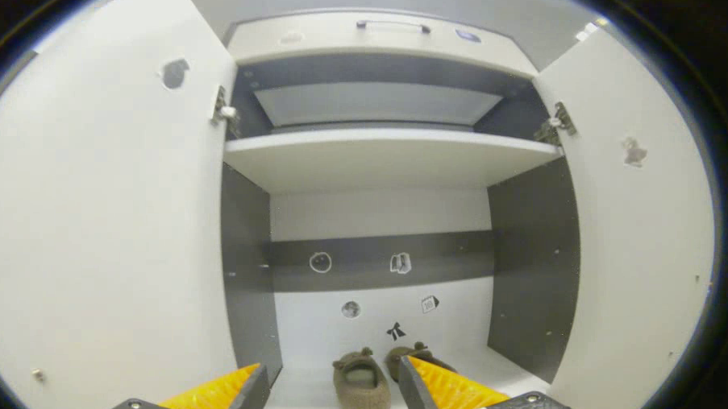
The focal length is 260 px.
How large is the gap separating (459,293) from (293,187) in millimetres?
447

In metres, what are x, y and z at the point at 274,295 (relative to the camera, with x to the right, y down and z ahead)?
(-0.196, 0.227, 0.512)

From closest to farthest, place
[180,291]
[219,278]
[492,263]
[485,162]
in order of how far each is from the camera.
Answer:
[180,291] → [219,278] → [485,162] → [492,263]

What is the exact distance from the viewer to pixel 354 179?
0.48 metres

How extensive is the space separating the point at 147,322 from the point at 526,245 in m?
0.60

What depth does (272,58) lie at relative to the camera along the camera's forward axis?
1.166 ft

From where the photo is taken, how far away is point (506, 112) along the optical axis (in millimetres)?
491

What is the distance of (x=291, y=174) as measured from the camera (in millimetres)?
425

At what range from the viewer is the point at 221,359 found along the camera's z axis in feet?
0.69

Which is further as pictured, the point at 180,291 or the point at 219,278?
the point at 219,278

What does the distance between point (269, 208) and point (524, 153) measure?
1.705ft

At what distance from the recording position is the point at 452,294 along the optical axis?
1.715 feet

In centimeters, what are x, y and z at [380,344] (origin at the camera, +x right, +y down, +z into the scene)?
(4.6, 34.8, 49.3)

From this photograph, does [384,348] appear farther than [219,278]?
Yes

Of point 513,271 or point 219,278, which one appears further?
point 513,271

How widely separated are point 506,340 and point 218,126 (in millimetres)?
724

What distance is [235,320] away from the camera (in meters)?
0.28

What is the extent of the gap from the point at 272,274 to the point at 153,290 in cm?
38.6

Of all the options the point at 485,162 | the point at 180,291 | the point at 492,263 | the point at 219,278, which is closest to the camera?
the point at 180,291

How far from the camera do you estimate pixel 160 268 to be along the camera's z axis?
0.517 ft

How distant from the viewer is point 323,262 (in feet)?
1.74

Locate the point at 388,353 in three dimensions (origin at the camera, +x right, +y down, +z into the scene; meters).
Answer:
(0.068, 0.370, 0.483)

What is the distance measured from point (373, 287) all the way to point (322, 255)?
0.440ft
